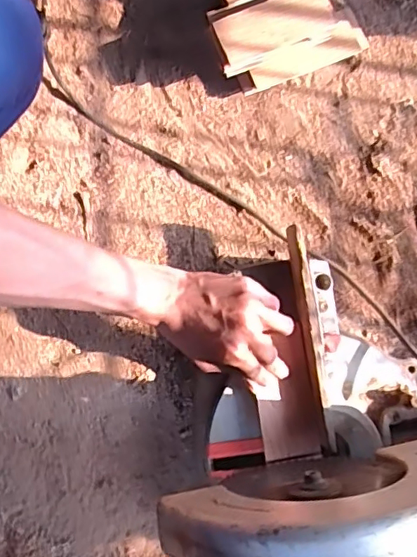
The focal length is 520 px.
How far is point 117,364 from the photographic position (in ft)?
1.856

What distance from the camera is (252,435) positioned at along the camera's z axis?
52.8 cm

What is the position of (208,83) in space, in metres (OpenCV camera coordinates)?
(0.000, -0.233, 0.611)

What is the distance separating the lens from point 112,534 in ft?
1.810

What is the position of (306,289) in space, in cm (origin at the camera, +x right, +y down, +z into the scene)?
(9.3, 1.0, 50.9)

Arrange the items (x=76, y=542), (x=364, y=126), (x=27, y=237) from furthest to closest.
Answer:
(x=364, y=126) > (x=76, y=542) > (x=27, y=237)

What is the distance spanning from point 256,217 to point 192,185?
3.24 inches

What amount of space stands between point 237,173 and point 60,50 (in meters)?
0.263

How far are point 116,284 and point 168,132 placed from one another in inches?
10.70

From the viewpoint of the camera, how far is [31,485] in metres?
0.546

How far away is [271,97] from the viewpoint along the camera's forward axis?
602mm

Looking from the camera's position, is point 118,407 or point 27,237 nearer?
point 27,237

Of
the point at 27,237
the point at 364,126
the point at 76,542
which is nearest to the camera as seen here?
the point at 27,237

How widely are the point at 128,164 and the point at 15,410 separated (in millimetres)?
294

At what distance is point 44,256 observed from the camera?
33.5cm

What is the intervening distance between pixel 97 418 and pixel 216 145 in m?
0.332

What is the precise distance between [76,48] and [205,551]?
0.551 meters

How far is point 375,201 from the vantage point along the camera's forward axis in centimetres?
59.8

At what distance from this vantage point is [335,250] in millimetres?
599

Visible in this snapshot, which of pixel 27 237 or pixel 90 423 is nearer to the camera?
pixel 27 237

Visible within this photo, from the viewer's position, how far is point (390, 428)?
53.5 centimetres

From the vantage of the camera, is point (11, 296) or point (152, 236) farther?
point (152, 236)

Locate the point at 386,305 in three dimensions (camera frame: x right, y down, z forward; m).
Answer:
(0.197, 0.028, 0.600)
